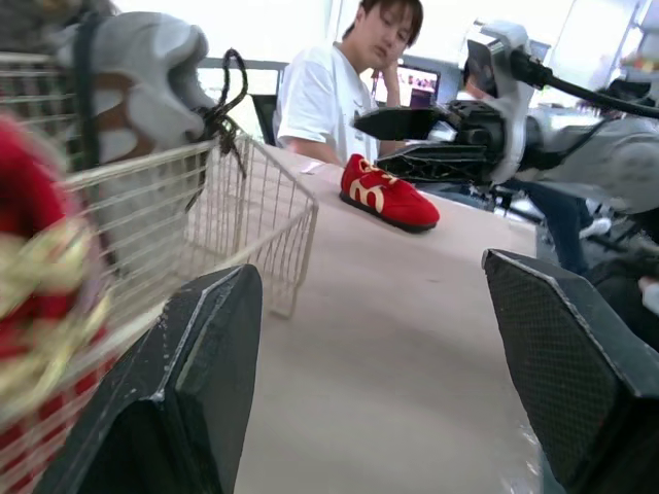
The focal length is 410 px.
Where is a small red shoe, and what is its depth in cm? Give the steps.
Position in the image: (369, 189)
Edges: (342, 174), (437, 221)
Size in the image = √((437 - 342)² + (221 - 174)²) = 106 px
True size ≈ 15.6 cm
Depth = focal length × true size / size in the image = 410 × 15.6 / 106 = 60.3 cm
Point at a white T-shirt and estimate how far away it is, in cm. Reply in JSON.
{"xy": [323, 93], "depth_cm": 104.8}
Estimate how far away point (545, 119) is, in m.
0.34
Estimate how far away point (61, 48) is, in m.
0.23
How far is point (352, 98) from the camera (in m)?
1.15
